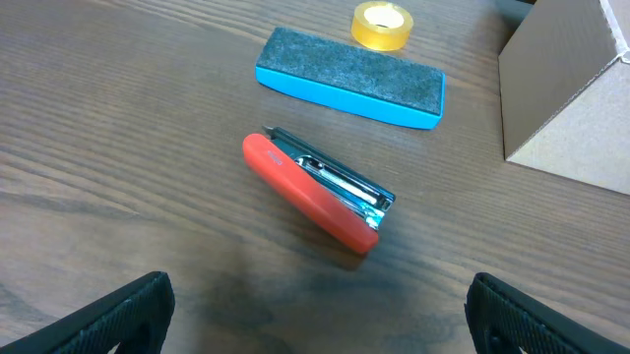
Question: If a waterline drawn on the image rose steadily from its bottom edge, which of the yellow tape roll or the blue eraser would it reach last?
Answer: the yellow tape roll

Question: If the left and right halves of the photo were swapped, would the part of the box near <565, 54> end up in the left half?
Answer: yes

